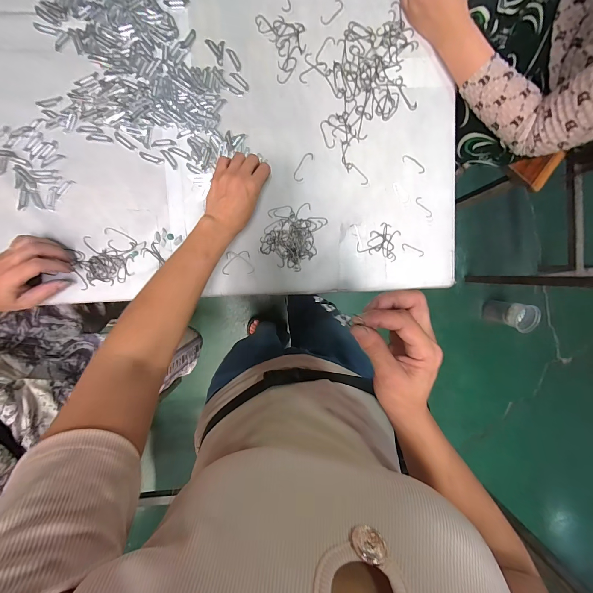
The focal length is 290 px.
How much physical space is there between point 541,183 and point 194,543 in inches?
36.25

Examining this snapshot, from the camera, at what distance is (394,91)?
0.466m

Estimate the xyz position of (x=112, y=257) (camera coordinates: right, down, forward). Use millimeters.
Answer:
(-285, -60, 445)

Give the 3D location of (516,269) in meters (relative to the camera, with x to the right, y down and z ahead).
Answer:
(1.057, -0.130, 1.377)

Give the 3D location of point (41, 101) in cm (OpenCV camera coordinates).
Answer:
(-37.0, -28.3, 41.7)

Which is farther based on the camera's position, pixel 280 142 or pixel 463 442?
pixel 463 442

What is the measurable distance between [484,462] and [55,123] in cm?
196.2

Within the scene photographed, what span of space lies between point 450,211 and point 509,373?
140.9cm

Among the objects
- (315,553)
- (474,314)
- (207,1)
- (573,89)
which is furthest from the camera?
(474,314)

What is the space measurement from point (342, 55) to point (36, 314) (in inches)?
27.86

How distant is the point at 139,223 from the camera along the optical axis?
44.6 centimetres

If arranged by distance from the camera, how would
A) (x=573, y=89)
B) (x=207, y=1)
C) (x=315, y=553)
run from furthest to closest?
(x=207, y=1) → (x=573, y=89) → (x=315, y=553)

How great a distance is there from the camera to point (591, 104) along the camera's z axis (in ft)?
1.175

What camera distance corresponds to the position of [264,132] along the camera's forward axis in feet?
1.483

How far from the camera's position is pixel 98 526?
0.548 feet

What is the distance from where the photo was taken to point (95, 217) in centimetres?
44.1

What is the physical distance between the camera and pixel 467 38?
0.427 metres

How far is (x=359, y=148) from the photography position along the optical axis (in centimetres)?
46.6

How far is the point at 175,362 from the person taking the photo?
70.0 centimetres

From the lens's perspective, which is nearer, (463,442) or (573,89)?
(573,89)

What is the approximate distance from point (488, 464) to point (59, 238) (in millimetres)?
1894

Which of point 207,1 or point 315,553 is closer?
point 315,553

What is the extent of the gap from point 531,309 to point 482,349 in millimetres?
384
